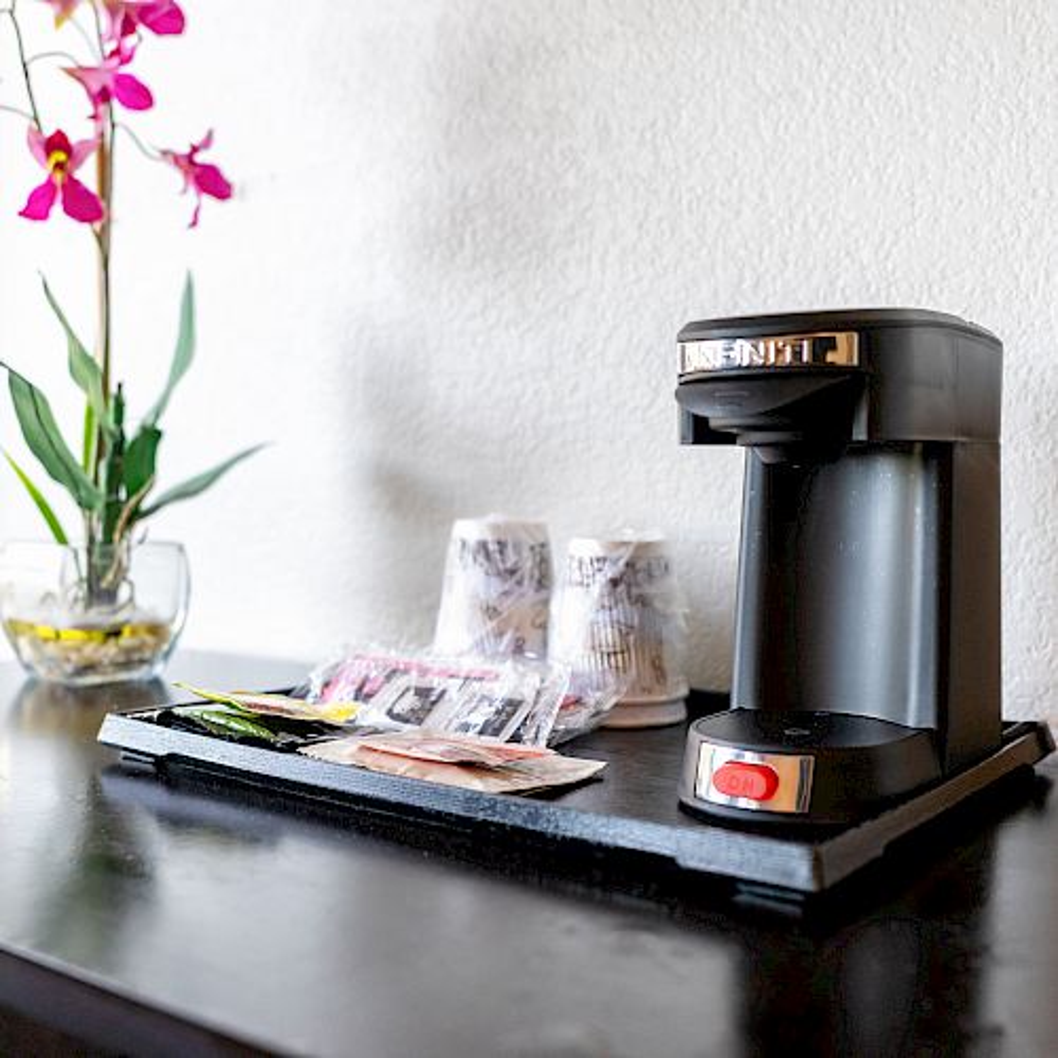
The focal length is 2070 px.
From where this photo was taken, how far away is the black coffee maker at (853,559)? Use a full sentence. Answer: Measured from the camera, the black coffee maker at (853,559) is 93.7cm away.
How long is the black tray at (591,807) in reality? Use a full sentence. Answer: The physical length of the black tray at (591,807) comes to roughly 39.5cm.
what length is the coffee maker lid at (830,322)
Use a full sentence. Answer: The true length of the coffee maker lid at (830,322), not its pixel size, is 12.7cm.
